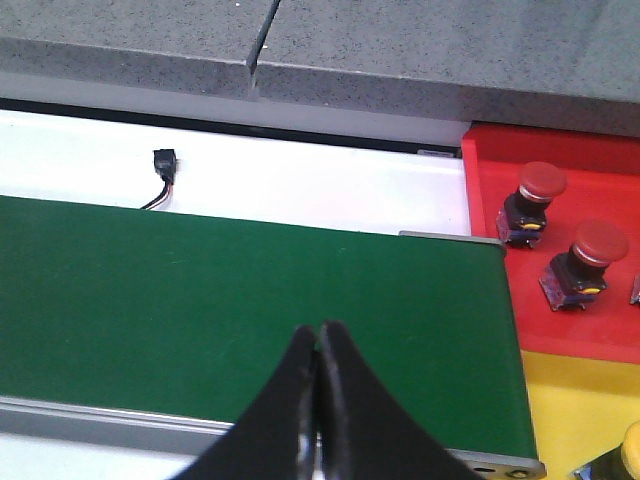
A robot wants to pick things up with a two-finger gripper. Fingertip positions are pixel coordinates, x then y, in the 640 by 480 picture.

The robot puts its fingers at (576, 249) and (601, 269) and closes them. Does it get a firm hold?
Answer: No

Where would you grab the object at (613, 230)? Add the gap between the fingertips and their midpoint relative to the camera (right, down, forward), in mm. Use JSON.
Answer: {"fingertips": [[549, 242], [622, 285]], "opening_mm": 58, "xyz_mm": [204, 26, 379]}

